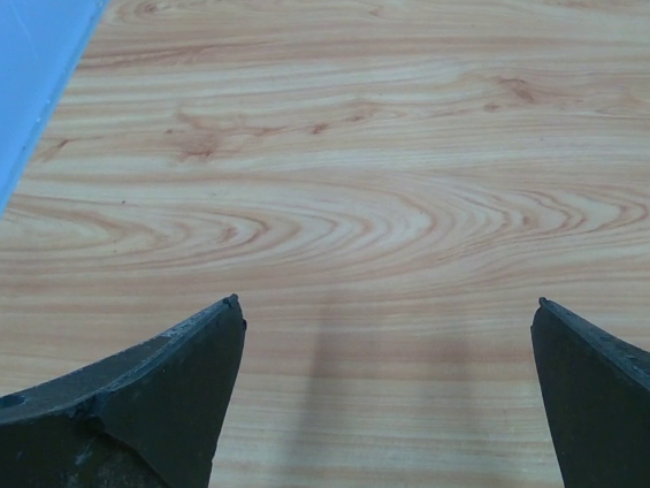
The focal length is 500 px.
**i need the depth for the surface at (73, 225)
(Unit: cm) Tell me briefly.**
Relative to the camera, the surface at (73, 225) sits at a depth of 29.3 cm.

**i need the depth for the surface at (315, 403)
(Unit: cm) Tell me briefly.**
Relative to the camera, the surface at (315, 403) sits at a depth of 21.1 cm.

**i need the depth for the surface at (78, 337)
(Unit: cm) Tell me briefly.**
Relative to the camera, the surface at (78, 337) sits at a depth of 25.6 cm.

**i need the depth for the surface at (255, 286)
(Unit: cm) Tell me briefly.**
Relative to the camera, the surface at (255, 286) sits at a depth of 24.6 cm.

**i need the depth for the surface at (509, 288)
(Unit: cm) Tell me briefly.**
Relative to the camera, the surface at (509, 288) sits at a depth of 21.3 cm.

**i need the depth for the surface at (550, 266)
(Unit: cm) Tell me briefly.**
Relative to the camera, the surface at (550, 266) sits at a depth of 21.4 cm.

